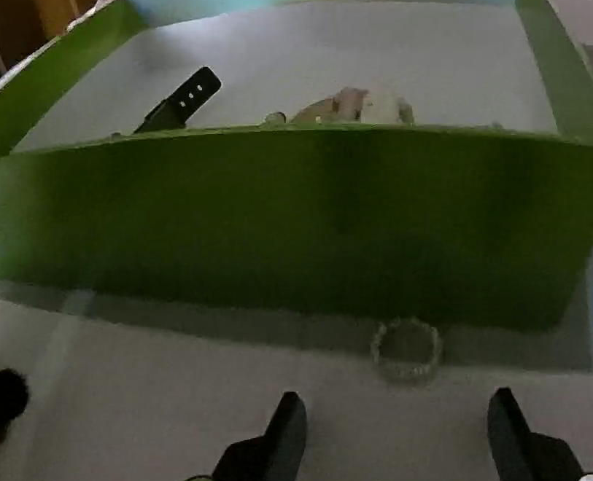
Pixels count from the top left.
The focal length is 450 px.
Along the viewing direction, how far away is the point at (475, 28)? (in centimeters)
22.1cm.
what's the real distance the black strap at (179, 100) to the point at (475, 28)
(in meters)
0.172m.
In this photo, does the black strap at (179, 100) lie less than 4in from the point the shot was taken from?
Nope.
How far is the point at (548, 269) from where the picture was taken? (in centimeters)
10.7cm.
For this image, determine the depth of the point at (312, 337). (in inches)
5.8in.
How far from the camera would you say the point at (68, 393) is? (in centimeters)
15.2cm.
